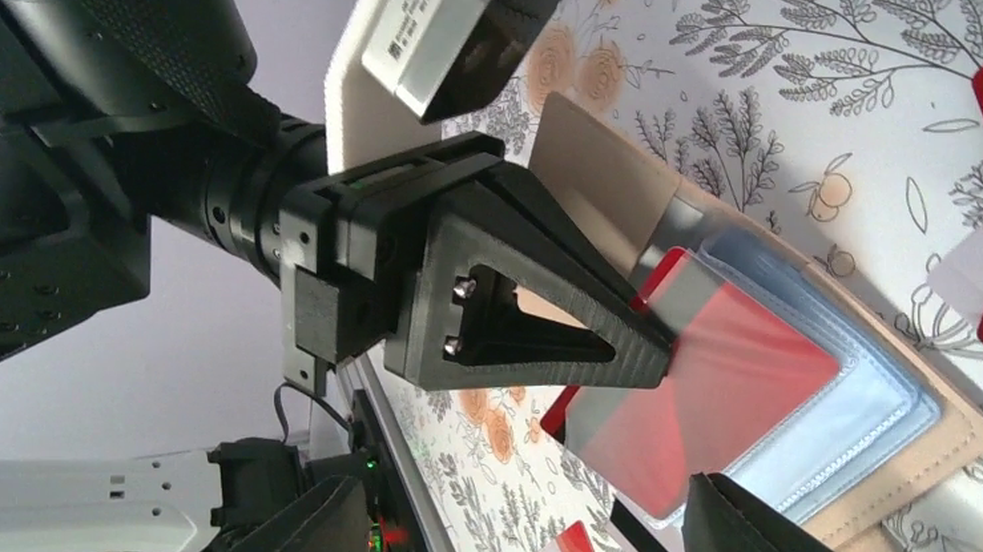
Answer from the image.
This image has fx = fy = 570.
[request] Which direction, left or right, would you tug the red VIP card at (669, 432) to get it farther from the middle of the image?
[reply] right
[request] Is more or less of the red VIP card at (669, 432) found on the photo's right half than on its left half?
[reply] more
